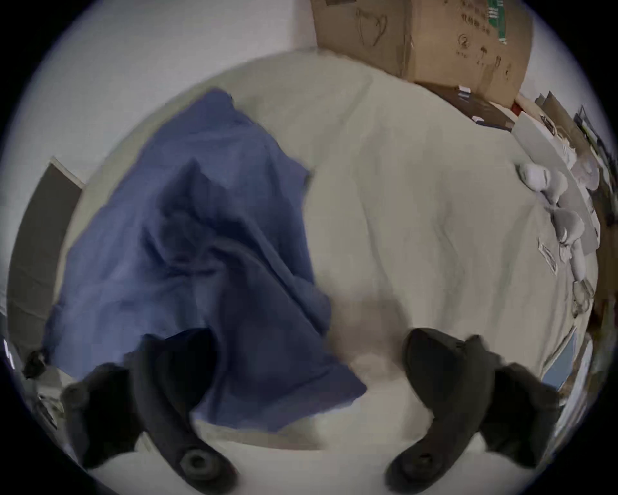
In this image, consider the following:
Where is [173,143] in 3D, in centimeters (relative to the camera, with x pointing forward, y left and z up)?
(15.0, 15.6, 12.0)

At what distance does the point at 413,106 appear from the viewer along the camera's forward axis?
15.7 cm

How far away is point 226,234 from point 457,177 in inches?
7.33

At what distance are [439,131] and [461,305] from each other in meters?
0.17

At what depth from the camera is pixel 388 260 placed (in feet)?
0.31

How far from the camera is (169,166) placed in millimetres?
141

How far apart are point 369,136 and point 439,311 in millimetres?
143

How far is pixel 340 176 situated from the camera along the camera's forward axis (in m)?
0.12

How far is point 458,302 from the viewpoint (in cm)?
7.7

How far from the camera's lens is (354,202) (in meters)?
0.11

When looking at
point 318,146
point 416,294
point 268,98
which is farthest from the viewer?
point 268,98

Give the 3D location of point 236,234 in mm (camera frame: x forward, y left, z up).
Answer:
(117, 49, 9)

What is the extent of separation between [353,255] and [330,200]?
0.124 feet

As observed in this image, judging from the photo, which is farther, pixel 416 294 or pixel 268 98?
pixel 268 98

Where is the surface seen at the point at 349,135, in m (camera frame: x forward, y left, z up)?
(0.136, -0.035, 0.097)

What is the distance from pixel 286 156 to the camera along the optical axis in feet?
0.41

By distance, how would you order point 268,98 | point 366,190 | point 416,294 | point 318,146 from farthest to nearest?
point 268,98 → point 318,146 → point 366,190 → point 416,294

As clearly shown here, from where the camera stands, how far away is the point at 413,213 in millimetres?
102

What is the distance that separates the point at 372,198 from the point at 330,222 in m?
0.03

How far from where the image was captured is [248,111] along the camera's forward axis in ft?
0.56

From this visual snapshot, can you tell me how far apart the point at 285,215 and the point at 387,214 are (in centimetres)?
6.3

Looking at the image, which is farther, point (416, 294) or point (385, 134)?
point (385, 134)
